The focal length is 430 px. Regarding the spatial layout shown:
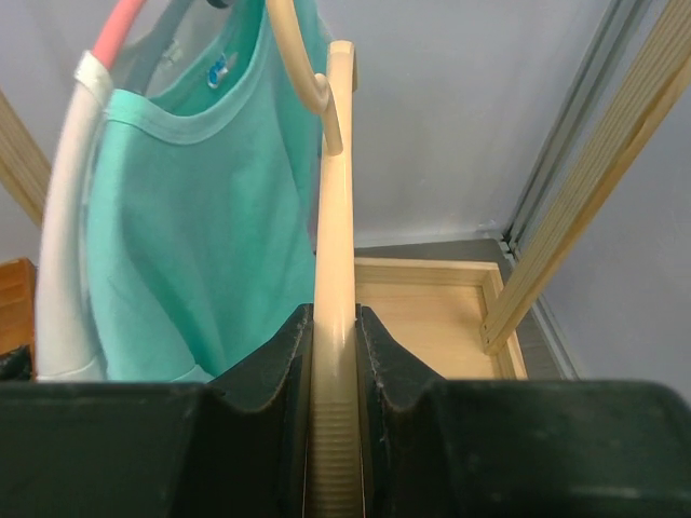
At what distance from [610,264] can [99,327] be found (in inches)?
24.46

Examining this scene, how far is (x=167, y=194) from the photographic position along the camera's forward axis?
0.216 m

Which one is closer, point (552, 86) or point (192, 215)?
point (192, 215)

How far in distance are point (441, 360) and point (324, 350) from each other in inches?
20.93

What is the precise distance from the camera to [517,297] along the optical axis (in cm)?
51.4

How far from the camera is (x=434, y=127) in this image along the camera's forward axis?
2.042 feet

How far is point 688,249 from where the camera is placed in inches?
18.29

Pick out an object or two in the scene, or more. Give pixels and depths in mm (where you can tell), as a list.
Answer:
- bare pale wooden hanger [338,162]
- hanging teal shirt [173,216]: 225 mm

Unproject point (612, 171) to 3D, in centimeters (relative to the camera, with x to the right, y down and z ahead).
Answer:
(22.3, -7.6, 34.2)

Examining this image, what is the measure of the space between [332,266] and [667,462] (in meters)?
0.105

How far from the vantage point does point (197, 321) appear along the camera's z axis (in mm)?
269

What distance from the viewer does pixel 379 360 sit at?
0.092 metres

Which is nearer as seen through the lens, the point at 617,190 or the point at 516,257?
the point at 617,190

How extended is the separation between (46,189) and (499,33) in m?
0.542

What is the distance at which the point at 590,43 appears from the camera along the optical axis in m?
0.550

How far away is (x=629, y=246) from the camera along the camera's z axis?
545 millimetres

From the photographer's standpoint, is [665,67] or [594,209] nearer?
[665,67]

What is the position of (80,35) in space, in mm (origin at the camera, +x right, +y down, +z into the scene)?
(-292, -257, 472)
